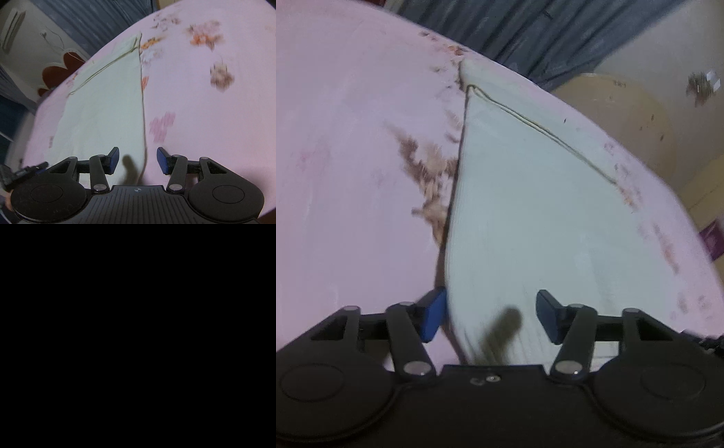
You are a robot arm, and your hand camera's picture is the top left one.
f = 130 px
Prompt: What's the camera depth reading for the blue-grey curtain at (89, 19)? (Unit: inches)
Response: 46.8 inches

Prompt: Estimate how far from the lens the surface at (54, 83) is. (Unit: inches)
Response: 73.6 inches

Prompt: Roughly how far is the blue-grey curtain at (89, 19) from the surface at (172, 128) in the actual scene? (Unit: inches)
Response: 69.7 inches

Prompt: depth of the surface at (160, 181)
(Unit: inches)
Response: 6.6 inches

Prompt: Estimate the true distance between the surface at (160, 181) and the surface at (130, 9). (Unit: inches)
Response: 69.6 inches

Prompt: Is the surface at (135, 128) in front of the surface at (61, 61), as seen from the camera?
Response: Yes

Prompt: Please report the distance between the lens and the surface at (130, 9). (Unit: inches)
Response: 45.6 inches

